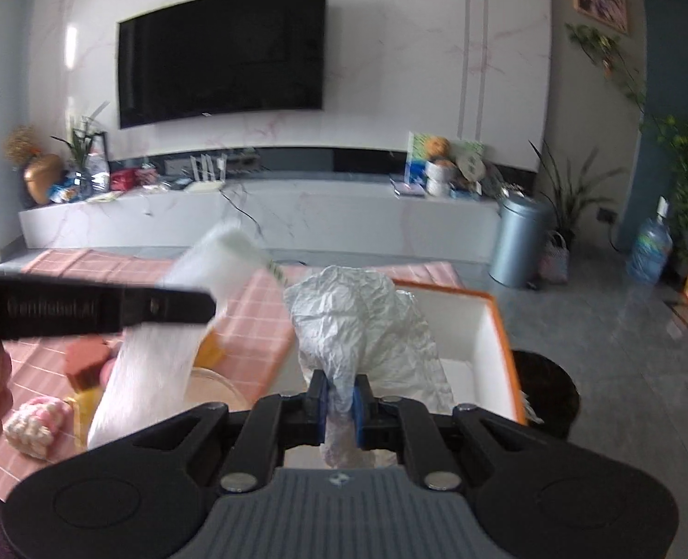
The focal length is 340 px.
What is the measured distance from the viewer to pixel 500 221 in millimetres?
1499

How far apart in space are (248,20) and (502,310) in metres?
1.799

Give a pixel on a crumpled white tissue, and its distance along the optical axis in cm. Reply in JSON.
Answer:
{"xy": [361, 326], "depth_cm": 13.8}

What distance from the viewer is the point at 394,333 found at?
144 mm

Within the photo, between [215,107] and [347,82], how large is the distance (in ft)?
2.231

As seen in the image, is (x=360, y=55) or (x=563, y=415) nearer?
(x=563, y=415)

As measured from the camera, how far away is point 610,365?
101.5 centimetres

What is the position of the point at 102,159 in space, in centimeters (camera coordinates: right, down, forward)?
(-152.8, -79.0, 173.4)

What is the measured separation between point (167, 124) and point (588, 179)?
2468mm

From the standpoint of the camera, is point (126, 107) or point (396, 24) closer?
point (396, 24)

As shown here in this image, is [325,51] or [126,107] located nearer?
[325,51]

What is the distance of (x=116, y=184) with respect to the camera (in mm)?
1773

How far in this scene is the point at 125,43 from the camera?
1.332 meters

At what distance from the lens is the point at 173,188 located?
5.478 feet

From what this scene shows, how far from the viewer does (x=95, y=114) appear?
5.297 feet

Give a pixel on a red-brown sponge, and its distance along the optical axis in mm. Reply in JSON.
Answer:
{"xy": [86, 360], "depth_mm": 349}

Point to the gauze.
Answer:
[162, 349]

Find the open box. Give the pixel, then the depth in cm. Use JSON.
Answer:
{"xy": [498, 330], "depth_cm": 34.8}

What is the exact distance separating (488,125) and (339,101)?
30.84 inches

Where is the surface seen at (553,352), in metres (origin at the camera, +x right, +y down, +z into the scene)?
(0.783, 0.259, 1.109)

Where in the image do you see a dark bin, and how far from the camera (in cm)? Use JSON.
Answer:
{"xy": [549, 390], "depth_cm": 68.1}

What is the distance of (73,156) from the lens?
5.713ft
